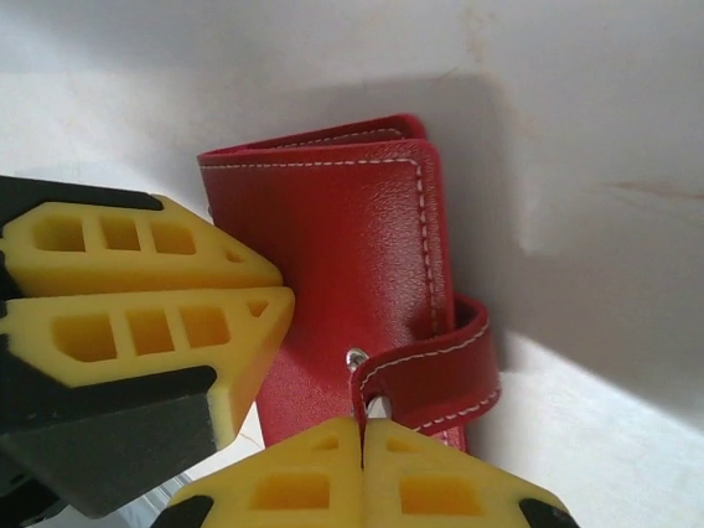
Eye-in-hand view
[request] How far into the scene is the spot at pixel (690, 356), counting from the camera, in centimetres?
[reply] 9 centimetres
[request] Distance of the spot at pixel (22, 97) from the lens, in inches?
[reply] 9 inches
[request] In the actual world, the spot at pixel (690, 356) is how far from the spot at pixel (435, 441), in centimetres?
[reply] 5 centimetres
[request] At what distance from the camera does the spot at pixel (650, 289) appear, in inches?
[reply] 3 inches
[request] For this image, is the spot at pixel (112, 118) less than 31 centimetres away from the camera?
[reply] yes
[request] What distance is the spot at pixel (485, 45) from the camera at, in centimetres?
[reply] 9 centimetres
